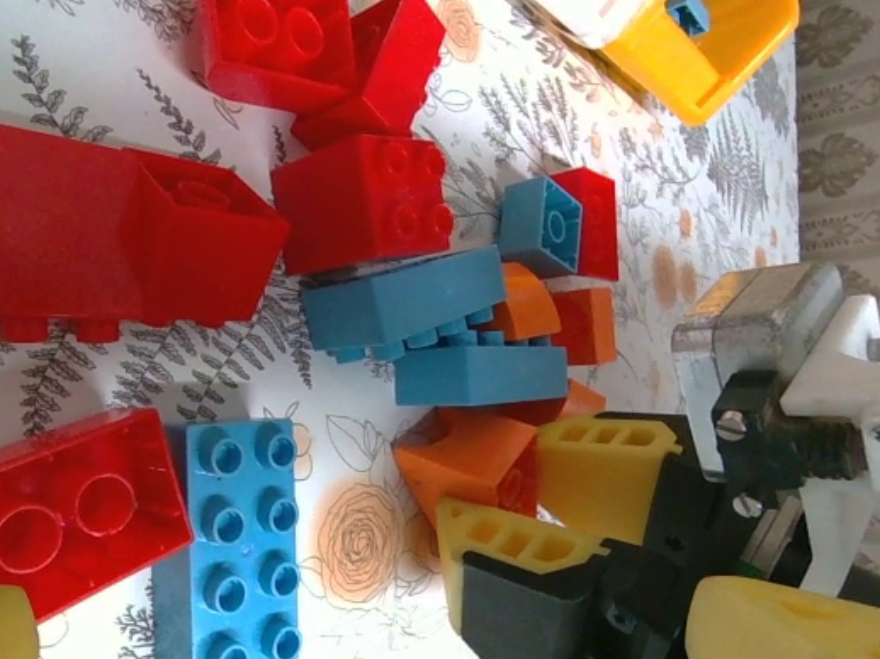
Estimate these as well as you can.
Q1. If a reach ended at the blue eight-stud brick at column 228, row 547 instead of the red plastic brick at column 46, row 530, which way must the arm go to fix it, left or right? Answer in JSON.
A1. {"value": "left"}

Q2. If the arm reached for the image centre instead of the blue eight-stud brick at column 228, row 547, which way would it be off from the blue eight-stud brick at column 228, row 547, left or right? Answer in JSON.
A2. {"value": "right"}

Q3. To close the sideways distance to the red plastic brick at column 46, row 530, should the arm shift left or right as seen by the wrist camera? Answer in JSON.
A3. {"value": "left"}

